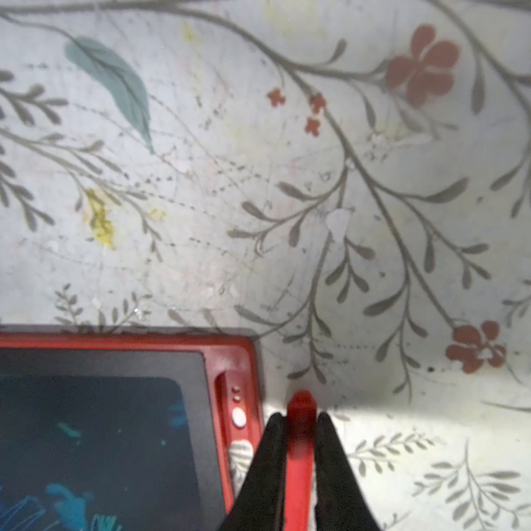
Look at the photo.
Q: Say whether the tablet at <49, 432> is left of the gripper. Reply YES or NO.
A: YES
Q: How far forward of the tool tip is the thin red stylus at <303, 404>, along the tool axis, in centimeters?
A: 0.6
